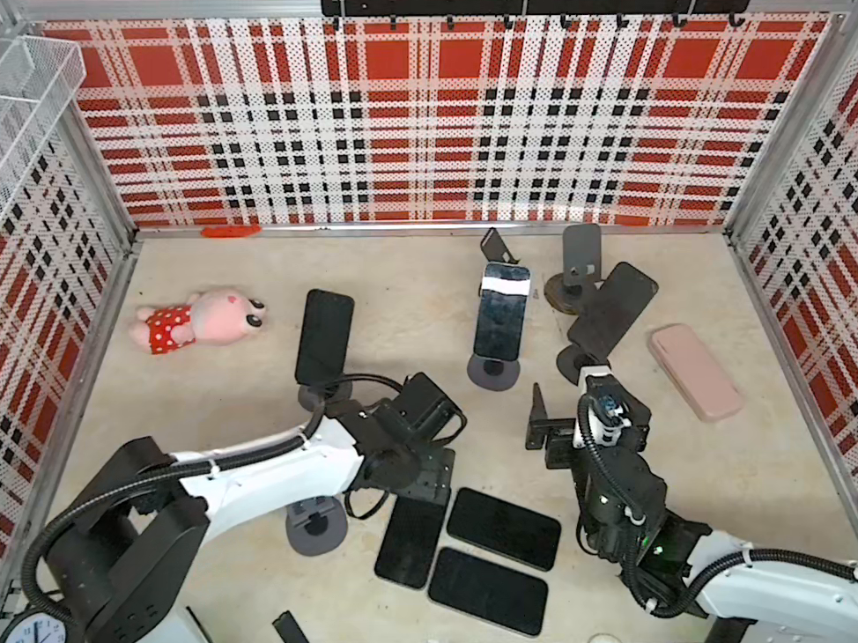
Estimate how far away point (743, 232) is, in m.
1.237
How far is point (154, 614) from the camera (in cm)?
46.7
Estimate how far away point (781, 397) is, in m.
1.000
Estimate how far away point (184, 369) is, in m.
1.043
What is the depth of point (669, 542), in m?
0.641
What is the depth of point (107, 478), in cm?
47.3
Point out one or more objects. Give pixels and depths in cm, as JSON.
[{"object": "black smartphone on stand", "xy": [511, 597], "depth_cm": 81.9}, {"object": "black hook rail", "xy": [563, 5], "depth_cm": 89.5}, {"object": "pink plush toy", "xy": [215, 315], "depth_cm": 100.1}]
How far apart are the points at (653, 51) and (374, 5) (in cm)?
44.0
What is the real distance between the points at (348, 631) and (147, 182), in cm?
83.6
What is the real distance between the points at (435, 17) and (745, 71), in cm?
50.2
